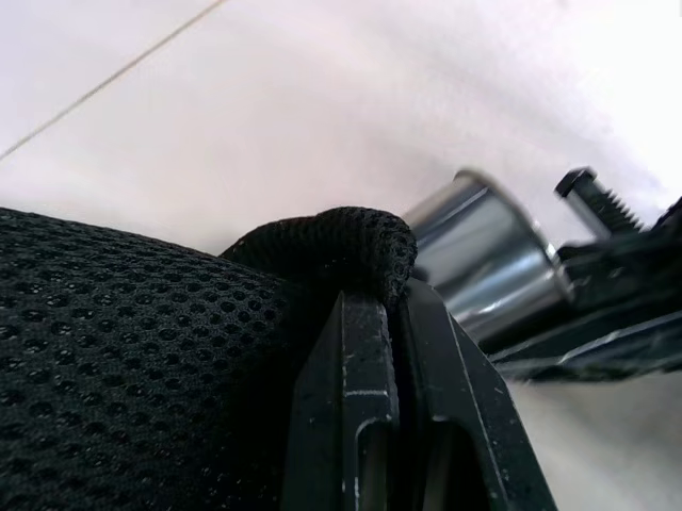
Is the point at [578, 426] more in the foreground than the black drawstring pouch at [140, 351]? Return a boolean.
False
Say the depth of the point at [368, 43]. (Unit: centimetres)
25.2 centimetres.
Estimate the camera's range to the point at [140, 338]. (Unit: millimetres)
81 millimetres.
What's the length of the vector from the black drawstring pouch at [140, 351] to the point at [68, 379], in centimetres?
1.2 centimetres.
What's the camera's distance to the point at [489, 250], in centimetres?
9.8 centimetres.
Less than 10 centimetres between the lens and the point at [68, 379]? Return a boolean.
True
